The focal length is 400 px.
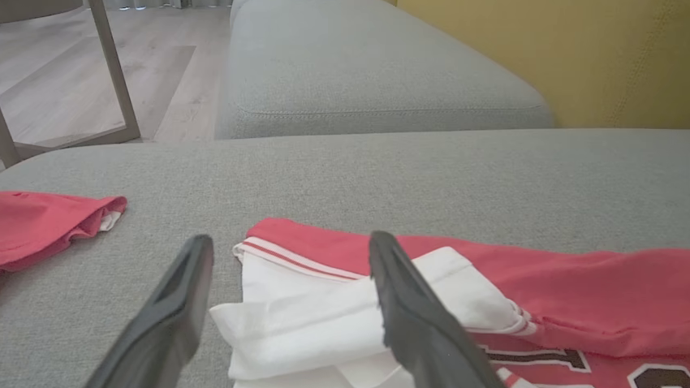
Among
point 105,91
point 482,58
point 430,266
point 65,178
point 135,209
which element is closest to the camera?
point 430,266

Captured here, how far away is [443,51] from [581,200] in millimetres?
577

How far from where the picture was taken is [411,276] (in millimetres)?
90

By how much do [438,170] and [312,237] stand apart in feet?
0.546

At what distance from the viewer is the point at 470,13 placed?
1052 mm

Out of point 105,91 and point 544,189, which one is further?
point 105,91

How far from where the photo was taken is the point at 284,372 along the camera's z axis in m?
0.180

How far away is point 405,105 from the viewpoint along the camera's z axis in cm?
64.8

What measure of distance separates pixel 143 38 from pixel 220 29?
0.520 m

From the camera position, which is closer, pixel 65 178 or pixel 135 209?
pixel 135 209

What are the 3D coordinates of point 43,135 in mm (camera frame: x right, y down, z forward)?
(-1007, -202, 1200)

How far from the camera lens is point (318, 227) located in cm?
29.6

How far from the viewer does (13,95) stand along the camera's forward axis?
147.0cm

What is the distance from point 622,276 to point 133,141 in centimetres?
129.3

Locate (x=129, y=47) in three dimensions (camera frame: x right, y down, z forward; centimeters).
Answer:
(-123.6, -85.1, 215.7)

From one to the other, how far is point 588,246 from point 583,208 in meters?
0.051

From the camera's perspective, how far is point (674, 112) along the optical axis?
665mm

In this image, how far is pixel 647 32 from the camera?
61.8 centimetres

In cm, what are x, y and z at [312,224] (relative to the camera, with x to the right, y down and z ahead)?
(-2.5, 2.3, 29.9)

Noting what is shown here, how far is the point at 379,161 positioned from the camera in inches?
15.64

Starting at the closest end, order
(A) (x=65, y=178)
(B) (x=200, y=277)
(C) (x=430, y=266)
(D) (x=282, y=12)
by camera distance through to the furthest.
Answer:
(B) (x=200, y=277) < (C) (x=430, y=266) < (A) (x=65, y=178) < (D) (x=282, y=12)

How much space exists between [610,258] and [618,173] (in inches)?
6.77

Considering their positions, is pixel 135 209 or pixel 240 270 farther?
pixel 135 209
